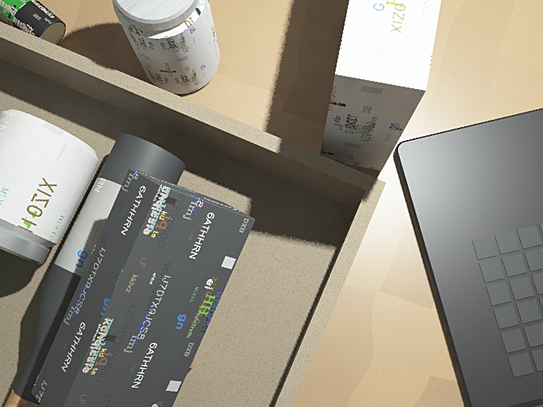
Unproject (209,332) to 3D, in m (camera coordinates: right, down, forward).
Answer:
(-0.050, 0.105, 0.579)

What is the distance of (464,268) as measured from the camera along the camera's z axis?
1.893 feet

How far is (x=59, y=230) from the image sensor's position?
551 mm

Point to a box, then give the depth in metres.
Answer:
[383, 52], 0.421 metres

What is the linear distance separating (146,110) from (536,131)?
32.8 cm

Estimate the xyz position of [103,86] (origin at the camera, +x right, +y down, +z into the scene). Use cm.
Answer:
(-13.5, -9.4, 56.5)

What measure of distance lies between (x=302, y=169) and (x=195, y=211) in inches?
4.28

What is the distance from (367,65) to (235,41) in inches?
9.46

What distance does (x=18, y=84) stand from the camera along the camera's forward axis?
62.5 centimetres

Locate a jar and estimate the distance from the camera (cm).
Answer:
(166, 16), 48.8 cm

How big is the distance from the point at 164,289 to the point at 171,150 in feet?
0.55

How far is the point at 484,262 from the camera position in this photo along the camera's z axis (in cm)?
57.7

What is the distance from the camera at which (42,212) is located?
0.53 m

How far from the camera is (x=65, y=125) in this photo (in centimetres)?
61.6

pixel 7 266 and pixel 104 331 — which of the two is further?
pixel 7 266

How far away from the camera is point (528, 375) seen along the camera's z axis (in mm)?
559

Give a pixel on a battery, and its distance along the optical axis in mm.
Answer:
(26, 12), 606 mm

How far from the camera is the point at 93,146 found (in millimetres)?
612
